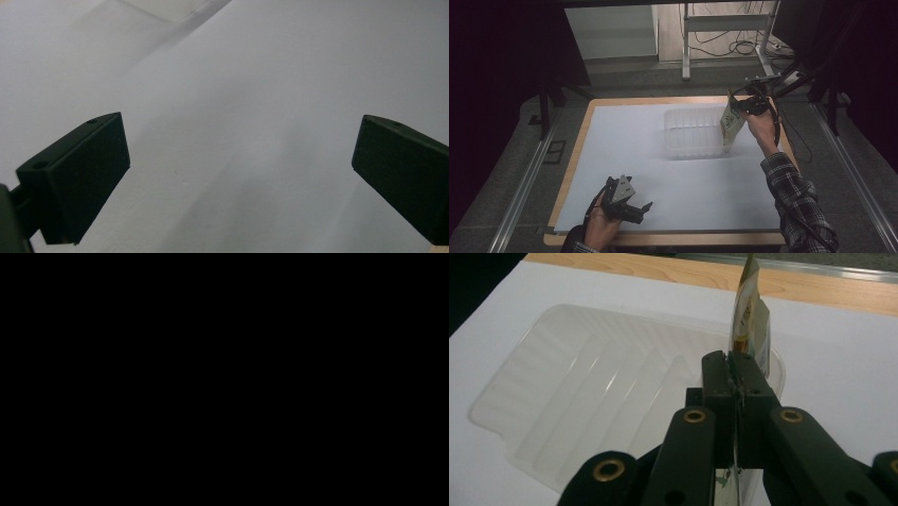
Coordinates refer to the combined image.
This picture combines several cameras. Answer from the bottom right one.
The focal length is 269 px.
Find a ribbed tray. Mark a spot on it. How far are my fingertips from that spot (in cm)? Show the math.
Where the fingertips would meet: pixel (723, 373), depth ≈ 11.2 cm
Ribbed tray: pixel (584, 377), depth ≈ 25.9 cm
Forward = object depth - fingertip depth = 25.9 - 11.2 = 14.7 cm
Right of the fingertips ≈ -12.3 cm
Down from the fingertips ≈ 1.2 cm
Distance = sqrt(forward^2 + right^2 + down^2) = sqrt(14.7^2 + (-12.3)^2 + 1.2^2) = 19.2 cm
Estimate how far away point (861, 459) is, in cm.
21.1
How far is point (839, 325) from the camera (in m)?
0.272
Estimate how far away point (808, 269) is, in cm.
116.1
